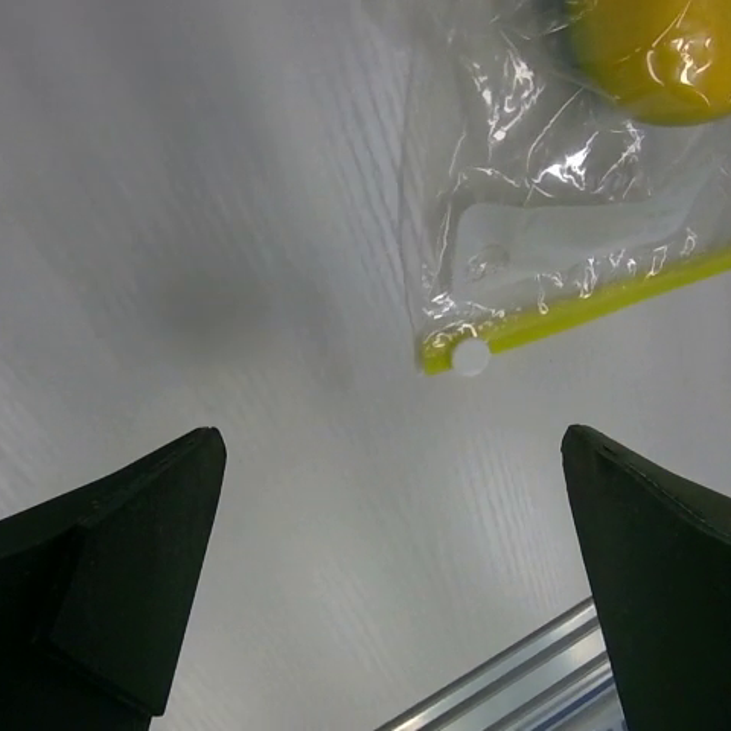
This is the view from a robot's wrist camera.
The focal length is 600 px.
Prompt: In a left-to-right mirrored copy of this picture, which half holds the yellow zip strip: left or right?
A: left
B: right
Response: A

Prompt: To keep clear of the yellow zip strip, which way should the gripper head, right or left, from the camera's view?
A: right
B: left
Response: B

